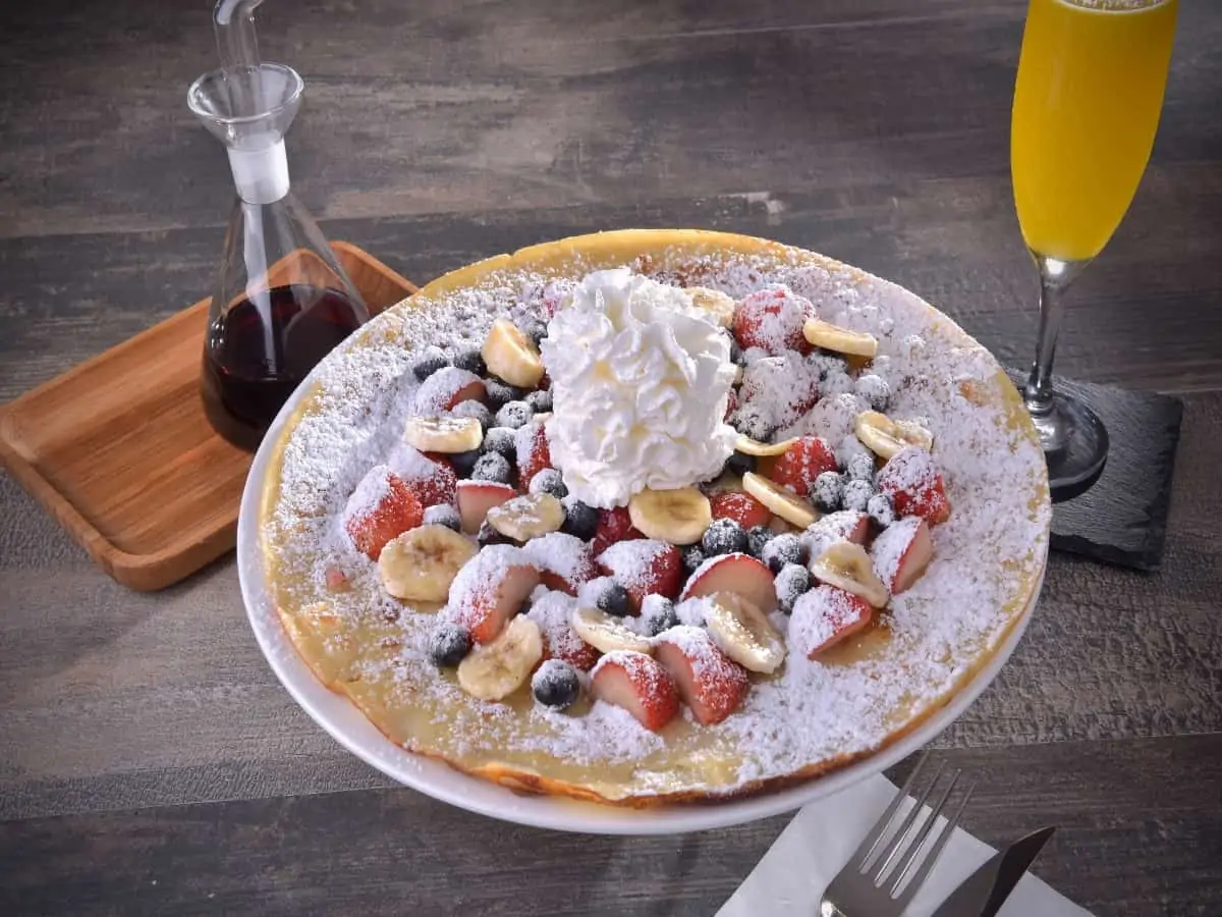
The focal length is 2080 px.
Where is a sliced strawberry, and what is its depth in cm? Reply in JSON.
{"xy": [491, 589], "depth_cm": 70.8}
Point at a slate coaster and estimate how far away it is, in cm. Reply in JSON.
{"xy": [1123, 479], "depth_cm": 88.7}
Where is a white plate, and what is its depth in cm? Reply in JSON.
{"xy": [500, 796], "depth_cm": 67.0}
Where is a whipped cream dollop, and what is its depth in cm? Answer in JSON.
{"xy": [635, 390], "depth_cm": 75.0}
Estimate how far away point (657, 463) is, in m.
0.749
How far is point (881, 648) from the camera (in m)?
0.705
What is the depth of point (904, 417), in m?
0.792
